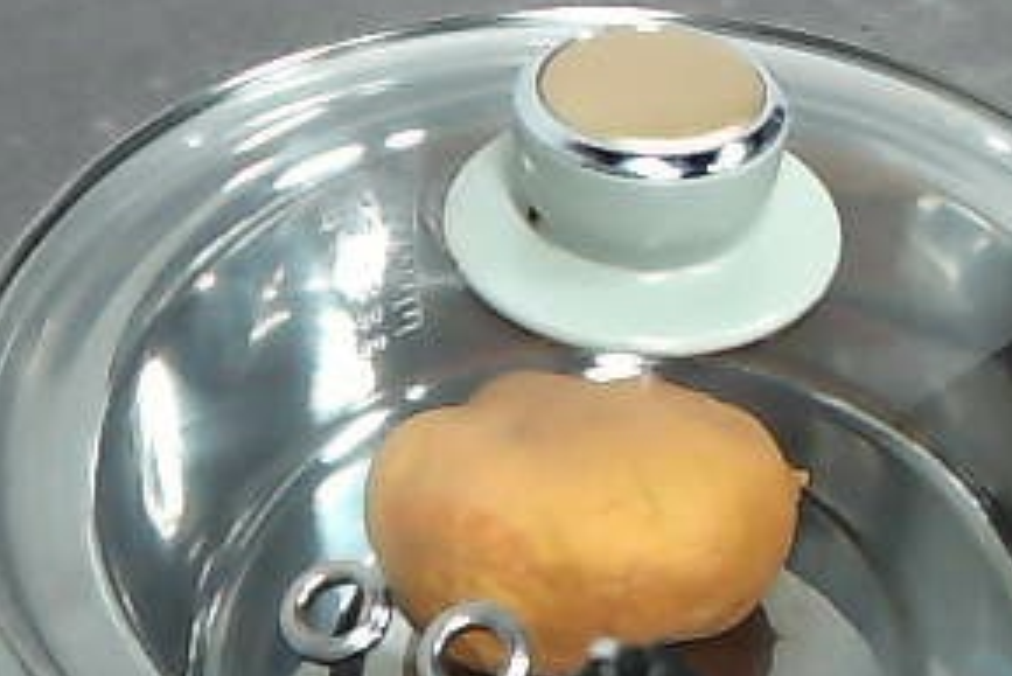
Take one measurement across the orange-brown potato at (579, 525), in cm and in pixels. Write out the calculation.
True size ≈ 8.5 cm
Edges: (368, 519), (791, 533)
Size in the image = √((791 - 368)² + (533 - 519)²) = 423 px
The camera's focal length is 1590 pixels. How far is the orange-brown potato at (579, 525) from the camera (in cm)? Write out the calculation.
Depth = focal length × true size / size in the image = 1590 × 8.5 / 423 = 32.0 cm
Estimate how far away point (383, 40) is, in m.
0.363
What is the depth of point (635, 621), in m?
0.302
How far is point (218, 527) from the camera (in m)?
0.349
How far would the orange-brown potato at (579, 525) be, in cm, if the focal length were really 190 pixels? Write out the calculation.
Depth = focal length × true size / size in the image = 190 × 8.5 / 423 = 3.8 cm
